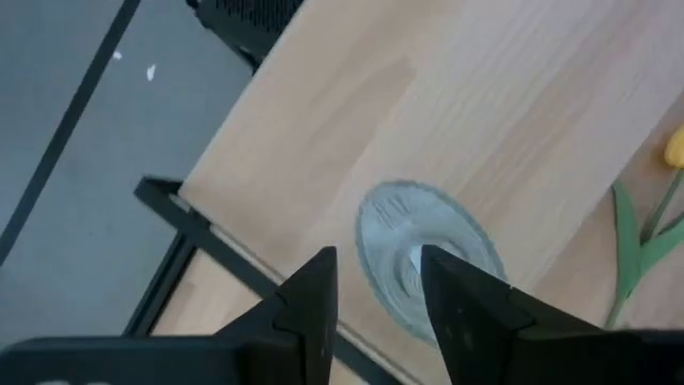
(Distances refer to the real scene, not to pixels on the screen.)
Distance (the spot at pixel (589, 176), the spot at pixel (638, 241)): 19 centimeters
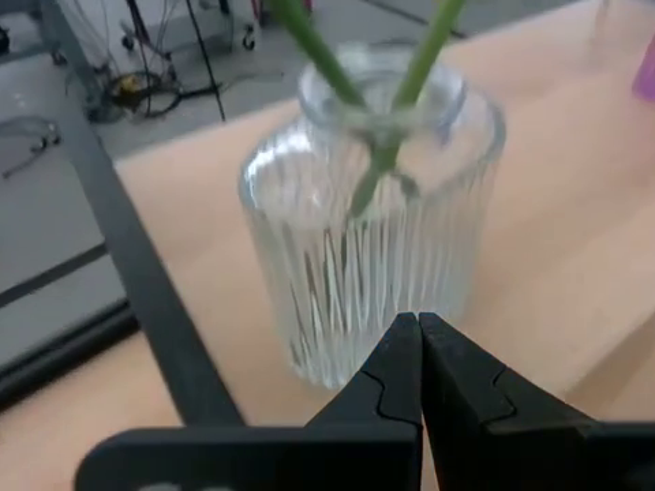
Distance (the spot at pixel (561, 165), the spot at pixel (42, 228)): 189 centimeters
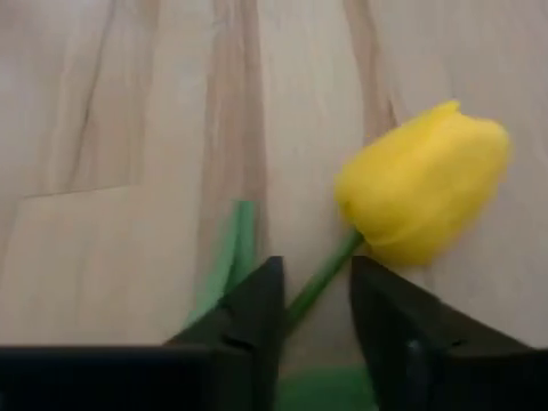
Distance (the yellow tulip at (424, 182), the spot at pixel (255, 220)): 5 centimeters
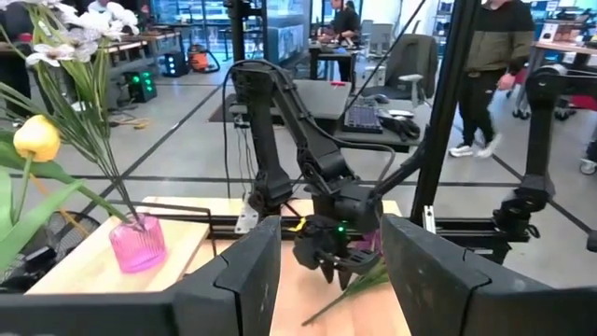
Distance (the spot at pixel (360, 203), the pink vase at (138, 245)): 34 centimeters
